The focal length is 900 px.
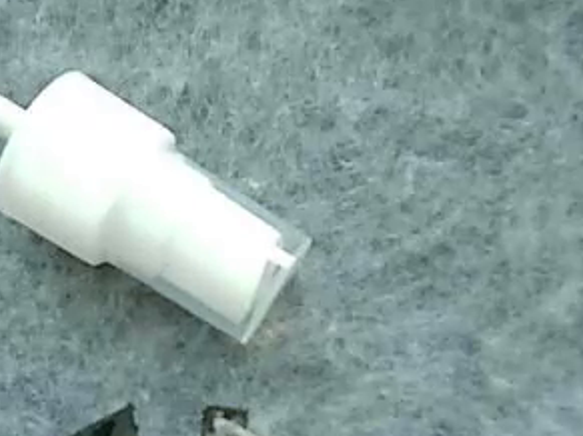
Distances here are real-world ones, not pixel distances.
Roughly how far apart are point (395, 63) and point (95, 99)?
46 millimetres

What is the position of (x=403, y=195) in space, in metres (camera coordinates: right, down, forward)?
(0.016, -0.003, 0.138)

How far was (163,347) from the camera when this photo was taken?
0.14m

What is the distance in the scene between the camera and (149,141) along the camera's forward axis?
0.410 ft

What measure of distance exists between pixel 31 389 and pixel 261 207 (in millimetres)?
46

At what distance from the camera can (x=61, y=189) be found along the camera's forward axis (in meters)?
0.12

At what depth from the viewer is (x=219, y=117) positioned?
0.464 feet

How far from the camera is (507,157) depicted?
139 millimetres

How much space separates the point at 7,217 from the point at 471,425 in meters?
0.07

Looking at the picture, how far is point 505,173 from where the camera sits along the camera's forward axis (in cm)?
13.8

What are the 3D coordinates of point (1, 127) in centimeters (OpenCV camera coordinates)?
(-4.2, -1.4, 13.0)

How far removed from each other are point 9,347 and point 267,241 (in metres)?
0.05

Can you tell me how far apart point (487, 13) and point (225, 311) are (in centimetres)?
5.9

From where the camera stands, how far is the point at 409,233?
137 mm

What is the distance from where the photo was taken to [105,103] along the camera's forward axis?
12.7 centimetres

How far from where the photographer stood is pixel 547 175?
0.14 meters

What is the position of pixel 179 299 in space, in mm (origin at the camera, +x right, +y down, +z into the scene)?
(-16, 11, 127)
